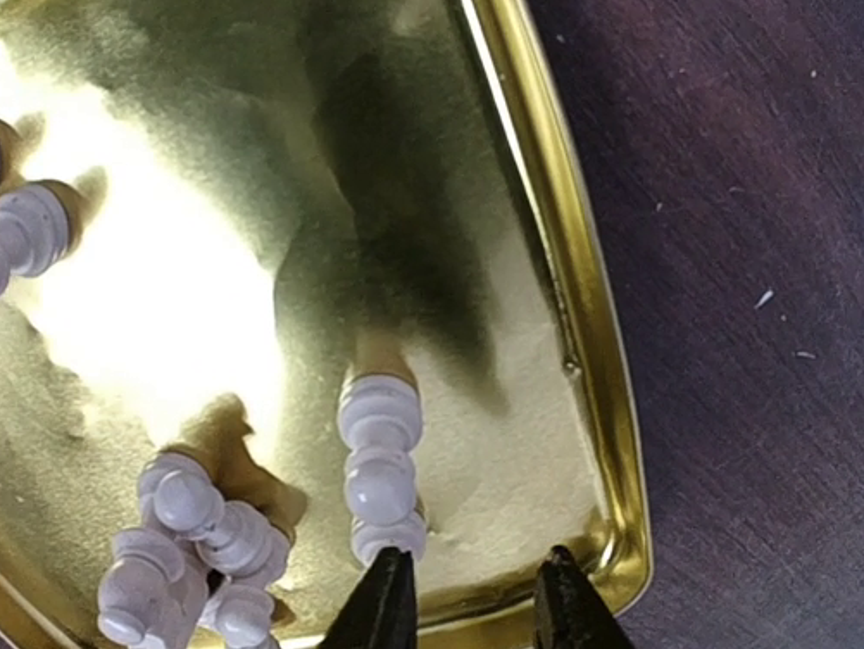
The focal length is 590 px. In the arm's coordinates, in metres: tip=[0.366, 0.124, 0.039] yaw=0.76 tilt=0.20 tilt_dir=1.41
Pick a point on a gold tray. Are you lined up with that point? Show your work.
Gold tray: pixel (271, 59)
Where the gripper would land: (453, 480)
Gap right in the picture ≈ -0.027 m
Gap up in the picture ≈ 0.085 m
Picture right, in the arm's axes = (cos(yaw), sin(yaw)) = (cos(0.76), sin(0.76)) = (0.725, 0.689)
Picture up, in the arm's axes = (-sin(yaw), cos(yaw)) = (-0.689, 0.725)
Move = gap right * picture right + gap up * picture up = -0.027 * (0.725, 0.689) + 0.085 * (-0.689, 0.725) = (-0.078, 0.043) m
New position = tip + move = (0.366, 0.124) + (-0.078, 0.043) = (0.288, 0.167) m
Distance to move = sqrt((-0.078)^2 + 0.043^2) = 0.089 m
Lined up (within 0.02 m)? 0.089 >= 0.02, so no
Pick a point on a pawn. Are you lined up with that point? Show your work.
Pawn: pixel (26, 237)
Where the gripper would land: (453, 480)
Gap right in the picture ≈ -0.072 m
Gap up in the picture ≈ 0.061 m
Picture right, in the arm's axes = (cos(yaw), sin(yaw)) = (cos(0.76), sin(0.76)) = (0.725, 0.689)
Picture up, in the arm's axes = (-sin(yaw), cos(yaw)) = (-0.689, 0.725)
Move = gap right * picture right + gap up * picture up = -0.072 * (0.725, 0.689) + 0.061 * (-0.689, 0.725) = (-0.094, -0.005) m
New position = tip + move = (0.366, 0.124) + (-0.094, -0.005) = (0.272, 0.119) m
Distance to move = sqrt((-0.094)^2 + (-0.005)^2) = 0.094 m
Lined up (within 0.02 m)? 0.094 >= 0.02, so no
